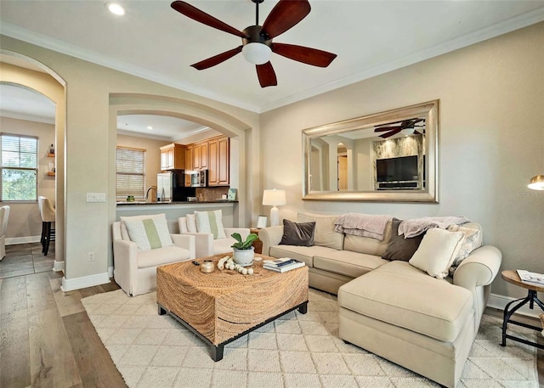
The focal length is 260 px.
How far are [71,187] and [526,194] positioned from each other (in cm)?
490

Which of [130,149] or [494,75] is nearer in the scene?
[494,75]

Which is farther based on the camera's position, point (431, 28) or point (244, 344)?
point (431, 28)

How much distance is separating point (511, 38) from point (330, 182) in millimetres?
2521

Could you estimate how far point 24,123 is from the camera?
236 inches

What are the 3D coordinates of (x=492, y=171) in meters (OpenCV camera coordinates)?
(2.27, -0.24, 2.68)

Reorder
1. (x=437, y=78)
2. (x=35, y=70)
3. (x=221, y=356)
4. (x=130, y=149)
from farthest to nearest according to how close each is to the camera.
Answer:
(x=130, y=149), (x=35, y=70), (x=437, y=78), (x=221, y=356)

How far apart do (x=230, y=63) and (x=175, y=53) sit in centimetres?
69

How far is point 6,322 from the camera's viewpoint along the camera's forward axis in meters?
2.36

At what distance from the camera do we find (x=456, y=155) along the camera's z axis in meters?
2.91

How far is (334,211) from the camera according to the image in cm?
405

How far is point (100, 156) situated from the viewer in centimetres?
336

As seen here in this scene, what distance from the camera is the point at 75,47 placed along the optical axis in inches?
122

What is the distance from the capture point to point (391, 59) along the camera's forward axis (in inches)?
131

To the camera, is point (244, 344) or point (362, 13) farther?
point (362, 13)

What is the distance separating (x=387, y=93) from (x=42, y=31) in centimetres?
409

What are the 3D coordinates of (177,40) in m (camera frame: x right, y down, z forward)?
(-1.08, -1.75, 2.96)

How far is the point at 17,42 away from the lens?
2820 millimetres

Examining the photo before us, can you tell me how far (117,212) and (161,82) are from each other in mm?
2036

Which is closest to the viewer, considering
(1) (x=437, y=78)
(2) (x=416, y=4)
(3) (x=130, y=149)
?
(2) (x=416, y=4)

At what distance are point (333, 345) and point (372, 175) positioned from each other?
2369 mm

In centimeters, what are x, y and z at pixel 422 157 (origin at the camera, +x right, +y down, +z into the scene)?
(184, -45, 317)

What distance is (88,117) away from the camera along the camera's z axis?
3266 mm
